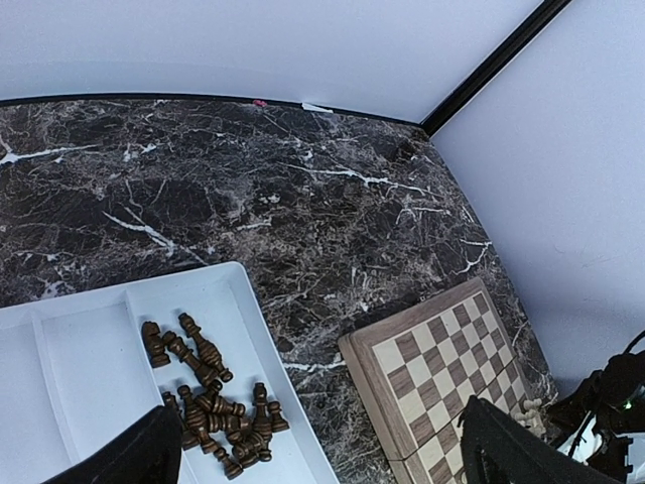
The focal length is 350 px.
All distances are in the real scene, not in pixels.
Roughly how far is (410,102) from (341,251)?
443 millimetres

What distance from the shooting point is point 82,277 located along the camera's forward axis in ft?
0.831

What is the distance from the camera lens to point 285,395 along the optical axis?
0.273 meters

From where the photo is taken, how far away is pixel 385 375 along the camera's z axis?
32.9 cm

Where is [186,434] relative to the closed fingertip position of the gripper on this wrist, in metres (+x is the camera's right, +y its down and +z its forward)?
(-0.102, 0.095, 0.137)

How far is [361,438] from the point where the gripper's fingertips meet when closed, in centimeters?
26.2

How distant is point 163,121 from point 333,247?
260 millimetres

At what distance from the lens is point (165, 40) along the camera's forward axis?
13.82 inches

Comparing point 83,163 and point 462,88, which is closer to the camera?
point 83,163

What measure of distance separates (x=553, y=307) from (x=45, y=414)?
81.5 centimetres

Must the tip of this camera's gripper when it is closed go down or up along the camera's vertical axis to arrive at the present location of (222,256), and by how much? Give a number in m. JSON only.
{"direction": "up", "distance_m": 0.041}

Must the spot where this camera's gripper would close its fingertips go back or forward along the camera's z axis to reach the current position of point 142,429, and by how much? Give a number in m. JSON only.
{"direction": "back", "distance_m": 0.019}

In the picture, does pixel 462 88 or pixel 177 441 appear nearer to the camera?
pixel 177 441

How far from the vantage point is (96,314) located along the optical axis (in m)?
0.242

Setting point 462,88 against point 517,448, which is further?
point 462,88

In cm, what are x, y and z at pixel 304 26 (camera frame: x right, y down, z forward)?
(-1.3, -30.2, 41.8)

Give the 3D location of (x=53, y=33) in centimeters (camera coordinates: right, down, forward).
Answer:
(-29.3, -23.6, 26.2)

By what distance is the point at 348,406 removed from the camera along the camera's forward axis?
0.320 meters

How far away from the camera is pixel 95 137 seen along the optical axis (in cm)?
32.0

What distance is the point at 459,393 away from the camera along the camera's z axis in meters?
0.365

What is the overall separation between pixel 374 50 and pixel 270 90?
185 millimetres

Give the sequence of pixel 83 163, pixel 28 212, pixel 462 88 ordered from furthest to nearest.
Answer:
pixel 462 88 > pixel 83 163 > pixel 28 212

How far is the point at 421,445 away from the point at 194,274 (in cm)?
28.2

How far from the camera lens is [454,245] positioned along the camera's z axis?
55.3 centimetres

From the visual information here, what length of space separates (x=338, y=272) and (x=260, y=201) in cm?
12.2

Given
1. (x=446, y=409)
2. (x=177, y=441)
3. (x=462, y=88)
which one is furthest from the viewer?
(x=462, y=88)

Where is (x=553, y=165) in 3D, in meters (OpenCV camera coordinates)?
(0.481, -0.155, 0.568)
